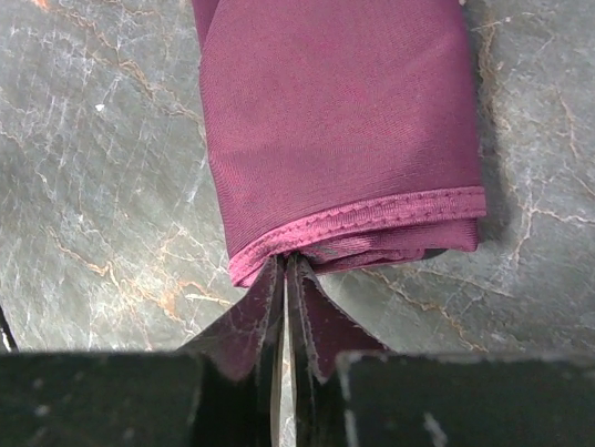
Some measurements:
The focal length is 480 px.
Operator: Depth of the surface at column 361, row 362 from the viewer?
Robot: About 3.4 centimetres
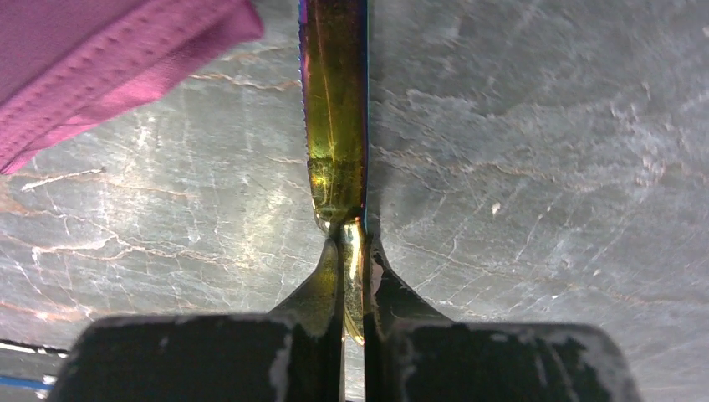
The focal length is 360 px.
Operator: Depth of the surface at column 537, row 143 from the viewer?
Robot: About 11.5 centimetres
